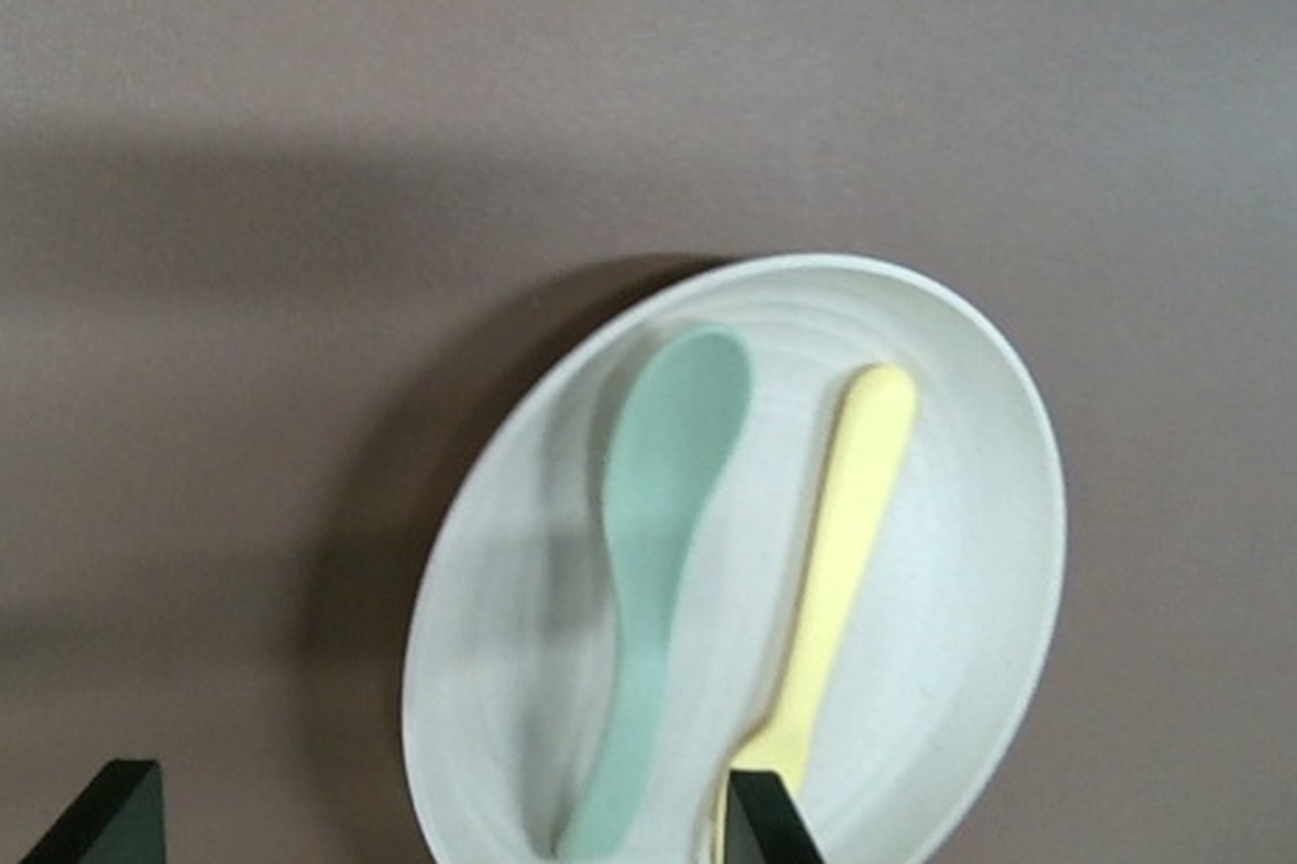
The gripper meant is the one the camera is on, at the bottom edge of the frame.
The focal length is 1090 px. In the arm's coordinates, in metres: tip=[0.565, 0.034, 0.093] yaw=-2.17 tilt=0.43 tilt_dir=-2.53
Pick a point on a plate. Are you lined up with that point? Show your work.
Plate: at (445, 700)
Spot straight below the gripper: (301, 615)
Gap right in the image ≈ 0.032 m
Gap up in the image ≈ -0.025 m
Image right, in the arm's axes = (cos(yaw), sin(yaw)) = (cos(-2.17), sin(-2.17)) = (-0.564, -0.826)
Image up, in the arm's axes = (-sin(yaw), cos(yaw)) = (0.826, -0.564)
Move = gap right × image right + gap up × image up = 0.032 × (-0.564, -0.826) + (-0.025) × (0.826, -0.564) = (-0.039, -0.012) m
New position = tip + move = (0.565, 0.034) + (-0.039, -0.012) = (0.526, 0.022) m
Length of the move = √((-0.039)² + (-0.012)²) = 0.041 m
Lined up (within 0.02 m)? 0.041 ≥ 0.02, so no
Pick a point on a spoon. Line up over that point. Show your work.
Spoon: at (649, 546)
Spot straight below the gripper: (301, 615)
Gap right in the image ≈ 0.083 m
Gap up in the image ≈ 0.008 m
Image right, in the arm's axes = (cos(yaw), sin(yaw)) = (cos(-2.17), sin(-2.17)) = (-0.564, -0.826)
Image up, in the arm's axes = (-sin(yaw), cos(yaw)) = (0.826, -0.564)
Move = gap right × image right + gap up × image up = 0.083 × (-0.564, -0.826) + 0.008 × (0.826, -0.564) = (-0.040, -0.073) m
New position = tip + move = (0.565, 0.034) + (-0.040, -0.073) = (0.525, -0.039) m
Length of the move = √((-0.040)² + (-0.073)²) = 0.083 m
Lined up before moving (within 0.02 m)? 0.083 ≥ 0.02, so no
